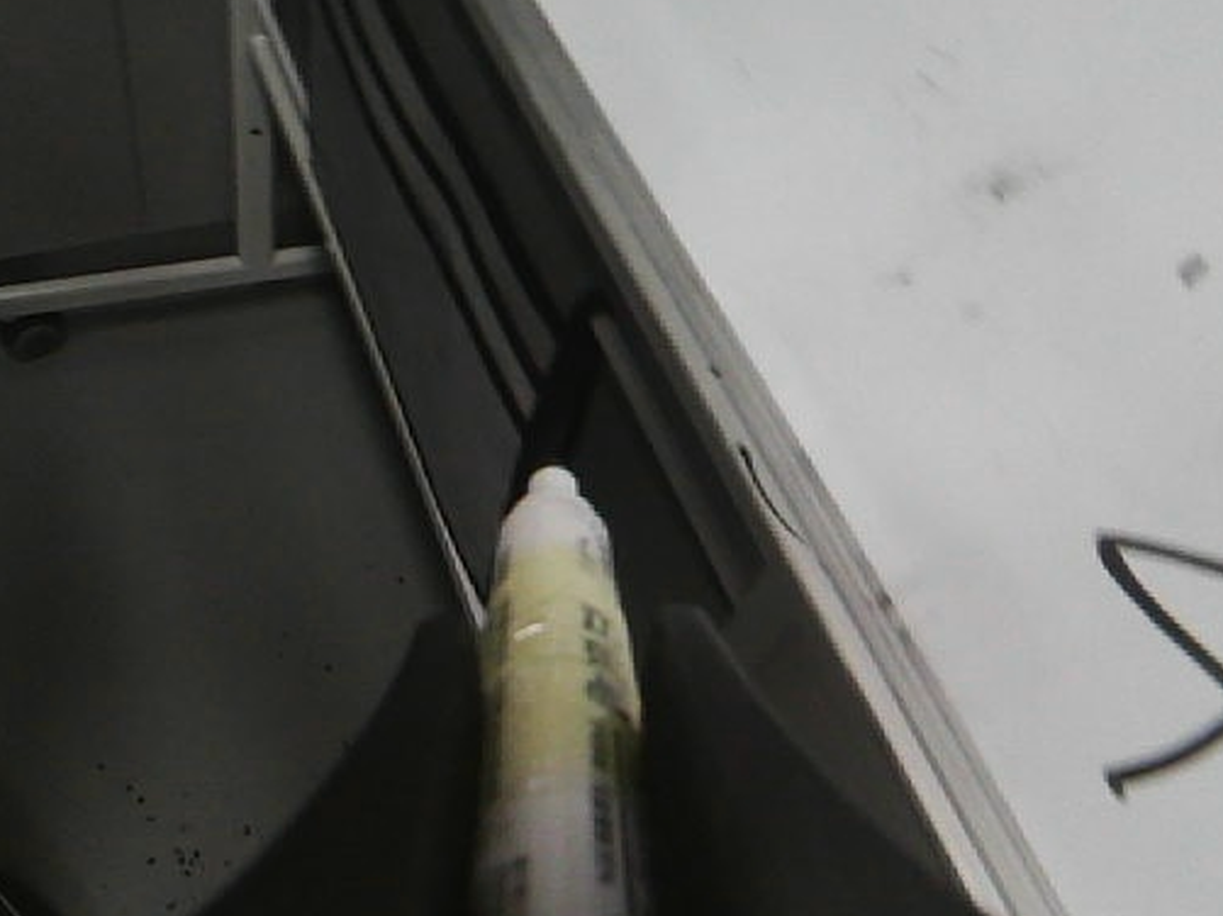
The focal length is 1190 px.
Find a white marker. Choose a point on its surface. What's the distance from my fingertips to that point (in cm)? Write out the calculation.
Where the fingertips would meet: at (572, 707), depth ≈ 11.7 cm
White marker: at (556, 678), depth ≈ 10.2 cm
Forward = object depth - fingertip depth = 10.2 - 11.7 = -1.5 cm
Right of the fingertips ≈ -0.1 cm
Down from the fingertips ≈ -0.7 cm
Distance = √(forward² + right² + down²) = √((-1.5)² + (-0.1)² + (-0.7)²) = 1.7 cm
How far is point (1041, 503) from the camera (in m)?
0.293
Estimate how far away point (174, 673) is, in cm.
111.8
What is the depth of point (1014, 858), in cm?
27.2
